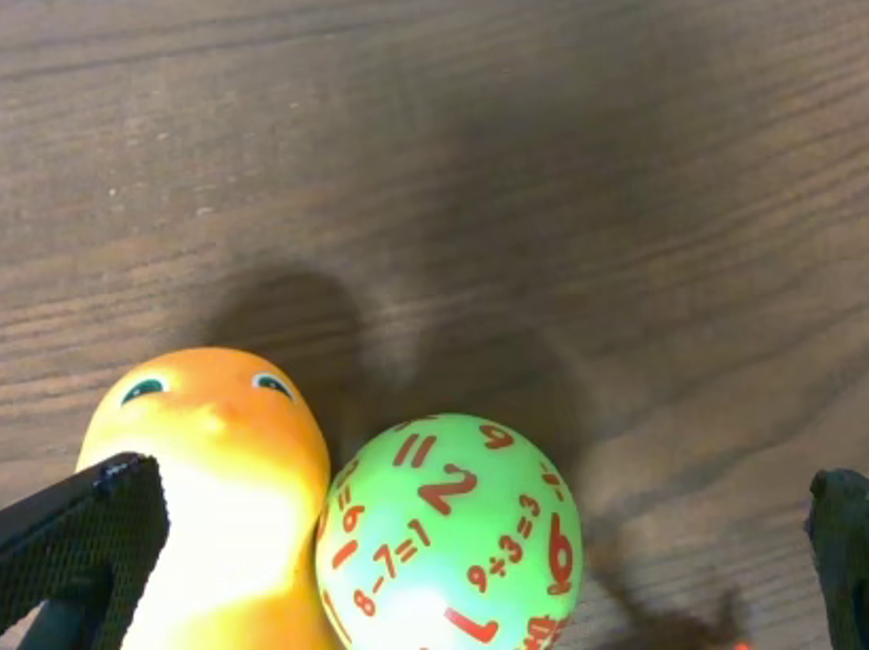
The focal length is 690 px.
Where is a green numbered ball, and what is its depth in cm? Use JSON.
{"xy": [448, 555], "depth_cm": 14.4}
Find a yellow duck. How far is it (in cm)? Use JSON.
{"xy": [206, 409], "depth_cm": 15.6}
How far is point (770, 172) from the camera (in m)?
0.234
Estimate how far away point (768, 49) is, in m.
0.245
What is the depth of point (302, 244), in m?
0.229
